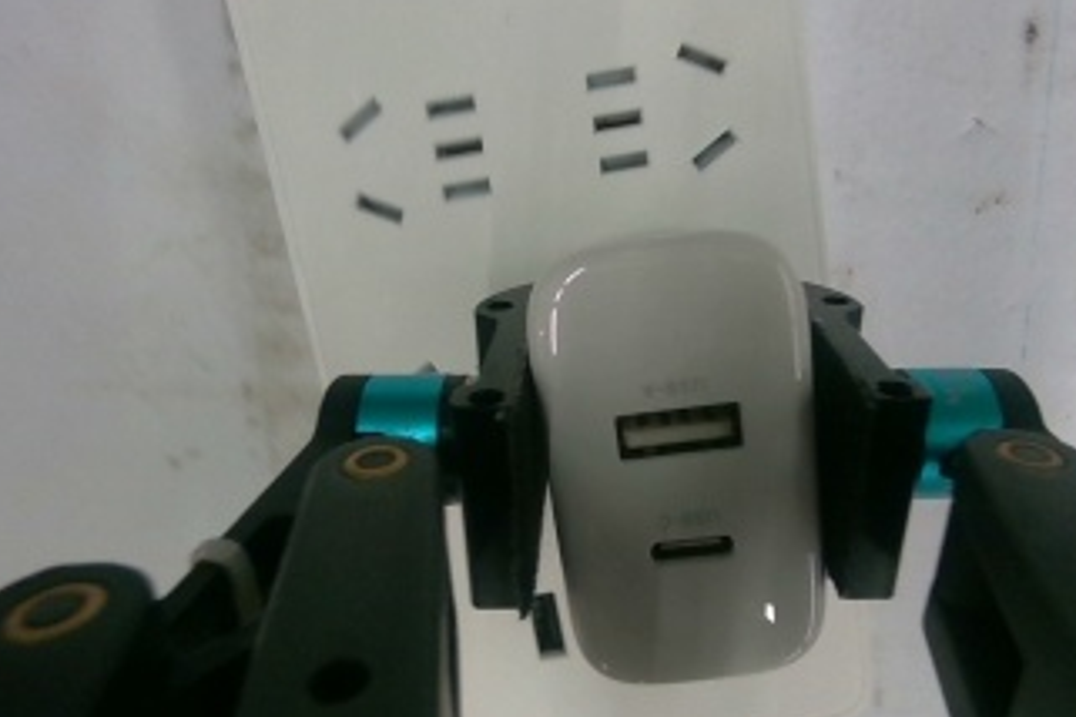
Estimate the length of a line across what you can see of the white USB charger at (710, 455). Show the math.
Physical size ≈ 2.9 cm
Edges: (551, 466), (812, 448)
Size in pixels = √((812 - 551)² + (466 - 448)²) = 262 px
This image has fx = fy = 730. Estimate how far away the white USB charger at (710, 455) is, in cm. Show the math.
Depth = focal length · physical size / size in pixels = 730 · 2.9 / 262 = 8.1 cm
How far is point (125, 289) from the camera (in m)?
0.147
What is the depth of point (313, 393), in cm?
15.2
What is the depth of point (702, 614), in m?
0.083
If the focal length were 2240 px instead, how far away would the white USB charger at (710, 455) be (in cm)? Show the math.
Depth = focal length · physical size / size in pixels = 2240 · 2.9 / 262 = 24.8 cm
